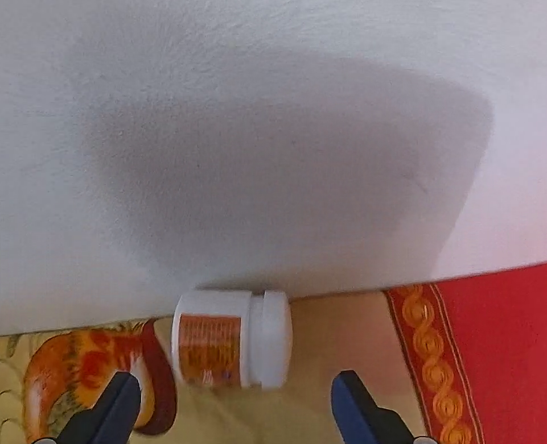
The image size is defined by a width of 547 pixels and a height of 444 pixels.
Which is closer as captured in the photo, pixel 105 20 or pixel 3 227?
pixel 105 20

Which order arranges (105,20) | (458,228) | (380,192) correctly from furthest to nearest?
1. (458,228)
2. (380,192)
3. (105,20)

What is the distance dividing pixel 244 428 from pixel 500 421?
0.134 meters

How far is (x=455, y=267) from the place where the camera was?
16.7 cm

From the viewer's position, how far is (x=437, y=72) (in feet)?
0.245

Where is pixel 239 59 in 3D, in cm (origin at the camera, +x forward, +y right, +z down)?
(6.8, -0.6, -3.5)

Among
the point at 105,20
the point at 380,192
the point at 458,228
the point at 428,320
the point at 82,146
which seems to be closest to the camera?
the point at 105,20

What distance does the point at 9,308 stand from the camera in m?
0.135

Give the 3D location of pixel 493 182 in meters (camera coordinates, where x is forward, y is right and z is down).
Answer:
(0.113, 0.082, -0.018)

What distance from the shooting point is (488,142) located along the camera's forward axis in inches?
3.77

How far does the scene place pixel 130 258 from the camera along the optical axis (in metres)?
0.122

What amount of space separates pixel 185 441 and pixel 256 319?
71mm

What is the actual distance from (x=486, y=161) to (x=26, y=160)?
0.457 ft

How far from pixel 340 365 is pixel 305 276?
4.7 centimetres

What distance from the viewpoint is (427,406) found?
0.140 meters

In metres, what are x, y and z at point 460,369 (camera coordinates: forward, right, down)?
(0.149, 0.098, 0.070)

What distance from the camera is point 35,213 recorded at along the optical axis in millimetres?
91

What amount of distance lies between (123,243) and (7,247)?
46mm

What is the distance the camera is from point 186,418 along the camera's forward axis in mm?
139

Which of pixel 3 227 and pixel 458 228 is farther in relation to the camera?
pixel 458 228

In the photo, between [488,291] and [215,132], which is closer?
[215,132]

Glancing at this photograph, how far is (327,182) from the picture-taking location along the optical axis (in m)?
0.105
